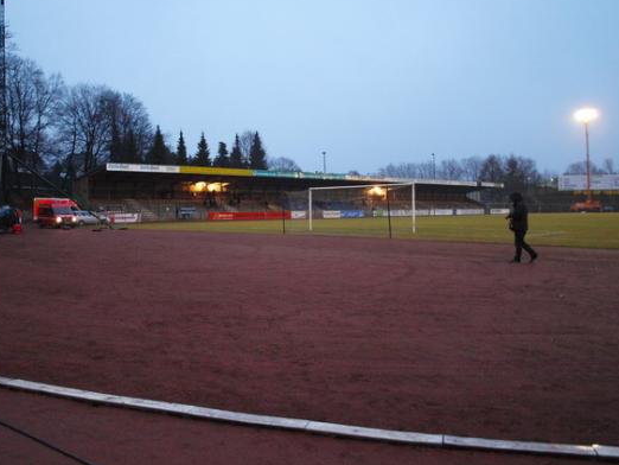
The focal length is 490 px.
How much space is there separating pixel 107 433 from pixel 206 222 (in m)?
54.3

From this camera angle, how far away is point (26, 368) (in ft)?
17.2

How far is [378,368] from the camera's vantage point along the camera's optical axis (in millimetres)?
5237

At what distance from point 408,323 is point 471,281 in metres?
4.19

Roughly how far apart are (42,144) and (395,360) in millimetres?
67236

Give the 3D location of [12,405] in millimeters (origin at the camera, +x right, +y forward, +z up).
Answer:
(-2579, 4243, -1498)

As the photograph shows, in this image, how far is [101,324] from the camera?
7199mm

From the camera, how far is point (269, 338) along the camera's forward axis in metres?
6.40

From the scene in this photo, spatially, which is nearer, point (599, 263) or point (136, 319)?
point (136, 319)

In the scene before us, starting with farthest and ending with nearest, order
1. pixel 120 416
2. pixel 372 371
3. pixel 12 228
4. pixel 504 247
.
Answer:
pixel 12 228
pixel 504 247
pixel 372 371
pixel 120 416

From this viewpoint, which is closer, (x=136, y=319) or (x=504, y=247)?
(x=136, y=319)

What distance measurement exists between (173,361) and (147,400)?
47.2 inches

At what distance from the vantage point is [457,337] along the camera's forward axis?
636cm

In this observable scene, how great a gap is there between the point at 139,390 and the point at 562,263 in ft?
40.7

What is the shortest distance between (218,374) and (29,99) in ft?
218

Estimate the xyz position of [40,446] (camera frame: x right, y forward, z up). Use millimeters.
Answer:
(-1910, 3481, -1522)

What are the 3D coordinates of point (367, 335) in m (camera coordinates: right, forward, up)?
(0.76, 6.53, -1.35)

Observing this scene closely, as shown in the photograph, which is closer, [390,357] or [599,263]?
[390,357]

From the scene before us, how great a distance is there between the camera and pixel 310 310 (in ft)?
26.4

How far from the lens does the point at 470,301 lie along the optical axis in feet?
28.1

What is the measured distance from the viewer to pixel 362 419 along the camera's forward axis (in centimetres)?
397

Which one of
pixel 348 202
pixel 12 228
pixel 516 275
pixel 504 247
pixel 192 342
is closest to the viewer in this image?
pixel 192 342

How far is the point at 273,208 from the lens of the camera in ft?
237
